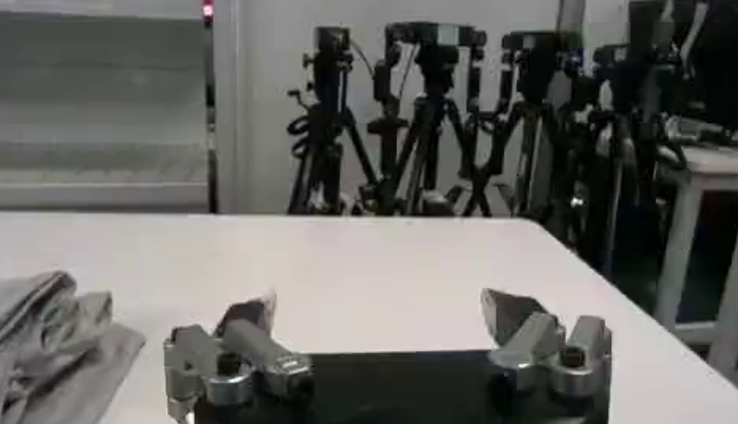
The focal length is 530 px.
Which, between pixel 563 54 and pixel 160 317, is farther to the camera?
pixel 563 54

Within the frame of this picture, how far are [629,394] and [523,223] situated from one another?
38.6 cm

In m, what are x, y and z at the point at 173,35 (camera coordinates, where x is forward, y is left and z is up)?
(1.334, 0.506, 0.454)

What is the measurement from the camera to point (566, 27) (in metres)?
1.737

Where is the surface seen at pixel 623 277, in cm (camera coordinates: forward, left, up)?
(147.1, -71.6, -18.4)

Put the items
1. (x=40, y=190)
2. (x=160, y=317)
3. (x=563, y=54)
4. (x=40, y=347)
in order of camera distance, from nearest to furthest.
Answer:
(x=40, y=347) < (x=160, y=317) < (x=40, y=190) < (x=563, y=54)

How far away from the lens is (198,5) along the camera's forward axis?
102.1cm

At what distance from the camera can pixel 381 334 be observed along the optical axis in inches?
17.47

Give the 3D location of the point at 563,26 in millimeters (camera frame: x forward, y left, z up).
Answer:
(1740, -656, 627)

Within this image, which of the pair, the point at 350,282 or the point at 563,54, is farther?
the point at 563,54

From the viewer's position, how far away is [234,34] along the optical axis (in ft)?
4.519

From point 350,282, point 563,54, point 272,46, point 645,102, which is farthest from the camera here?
point 272,46

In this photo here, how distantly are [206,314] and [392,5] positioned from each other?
139.7 cm

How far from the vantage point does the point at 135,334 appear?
0.421m

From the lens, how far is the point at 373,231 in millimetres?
688

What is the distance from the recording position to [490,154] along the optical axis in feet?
4.826

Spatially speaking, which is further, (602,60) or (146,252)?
(602,60)

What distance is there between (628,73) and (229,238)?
1177 millimetres

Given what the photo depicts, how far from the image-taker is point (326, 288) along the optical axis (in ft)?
1.715

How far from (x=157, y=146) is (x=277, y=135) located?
0.376m

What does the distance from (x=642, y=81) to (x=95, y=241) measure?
4.360 ft

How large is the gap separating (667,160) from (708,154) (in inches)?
11.68

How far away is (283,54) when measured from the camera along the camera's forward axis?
1589 millimetres
